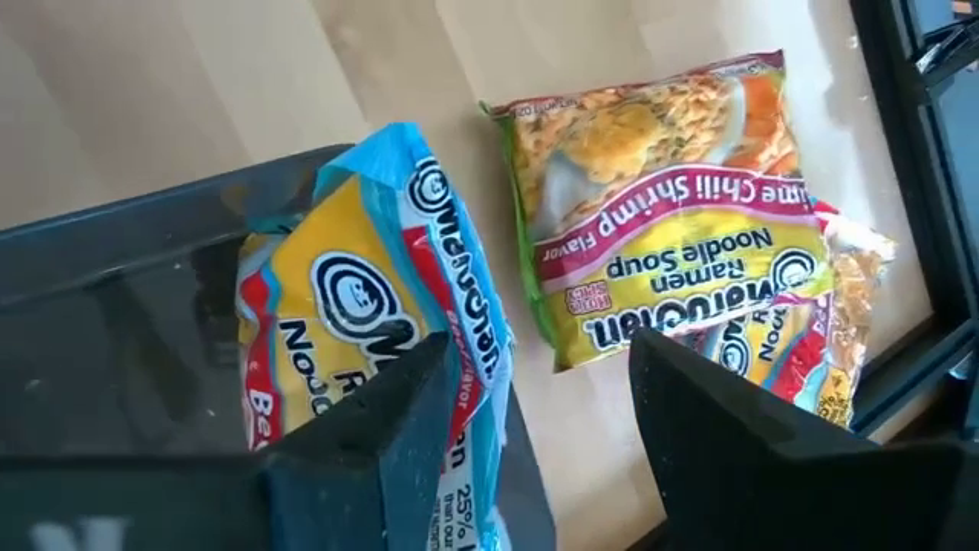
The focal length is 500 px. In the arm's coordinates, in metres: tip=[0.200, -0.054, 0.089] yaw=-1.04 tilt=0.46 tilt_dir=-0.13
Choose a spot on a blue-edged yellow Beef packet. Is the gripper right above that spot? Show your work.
Blue-edged yellow Beef packet: pixel (360, 331)
Where the gripper would land: (441, 318)
Gap right in the image ≈ -0.037 m
Gap up in the image ≈ 0.006 m (measured parallel to the ground, though from here the point appears below the landing spot)
Image right, in the arm's axes = (cos(yaw), sin(yaw)) = (cos(-1.04), sin(-1.04)) = (0.506, -0.862)
Image up, in the arm's axes = (-sin(yaw), cos(yaw)) = (0.862, 0.506)
Move = gap right × image right + gap up × image up = -0.037 × (0.506, -0.862) + 0.006 × (0.862, 0.506) = (-0.014, 0.035) m
New position = tip + move = (0.200, -0.054) + (-0.014, 0.035) = (0.186, -0.019) m
Length of the move = √((-0.014)² + 0.035²) = 0.038 m
Lined up (within 0.02 m)? 0.038 ≥ 0.02, so no
